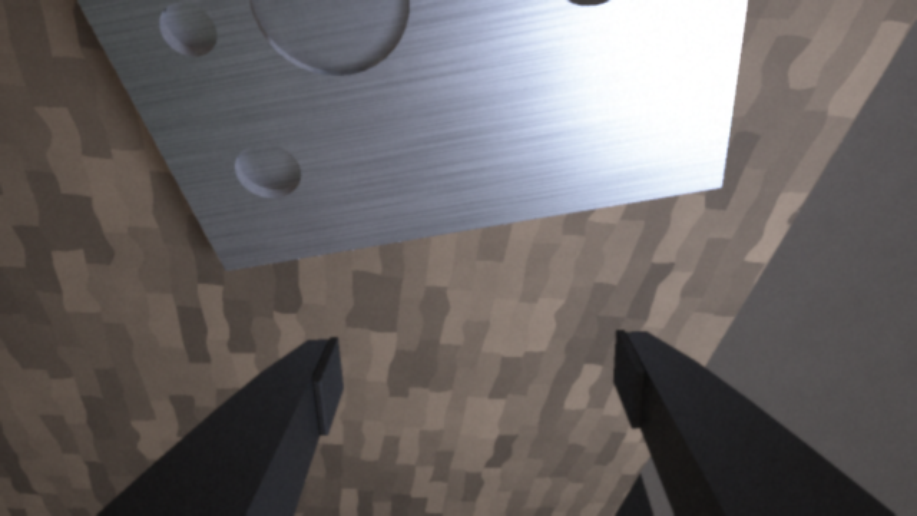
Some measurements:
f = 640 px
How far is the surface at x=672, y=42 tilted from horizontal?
approximately 0 degrees
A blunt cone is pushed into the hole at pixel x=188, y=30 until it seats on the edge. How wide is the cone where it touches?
approximately 16 mm
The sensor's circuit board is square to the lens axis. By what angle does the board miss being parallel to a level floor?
approximately 41 degrees
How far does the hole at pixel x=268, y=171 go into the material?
approximately 6 mm
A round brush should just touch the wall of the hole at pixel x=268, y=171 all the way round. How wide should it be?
approximately 22 mm
